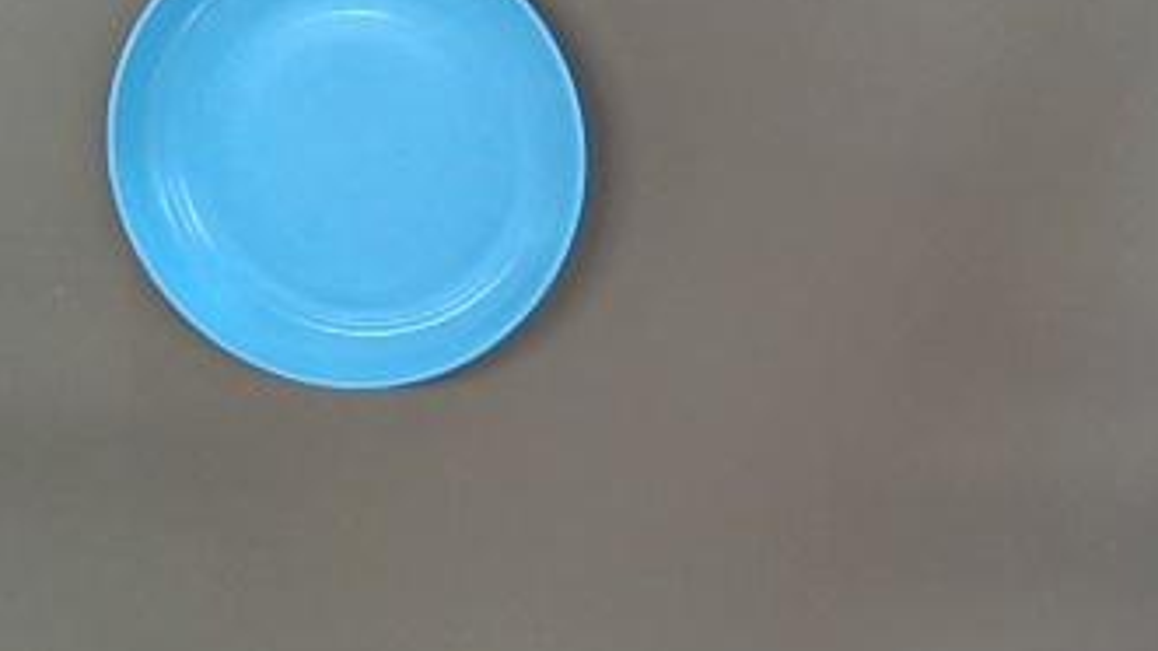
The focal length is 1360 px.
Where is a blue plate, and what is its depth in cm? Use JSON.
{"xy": [344, 117], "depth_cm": 57.8}
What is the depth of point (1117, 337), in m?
0.59
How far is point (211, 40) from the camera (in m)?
0.57
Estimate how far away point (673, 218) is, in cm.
58.9
